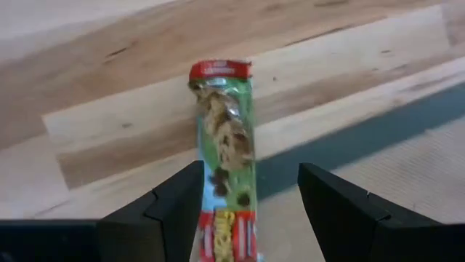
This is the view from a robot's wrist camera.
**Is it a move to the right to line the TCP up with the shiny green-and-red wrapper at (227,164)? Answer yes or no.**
no

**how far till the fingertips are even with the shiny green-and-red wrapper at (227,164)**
3 cm

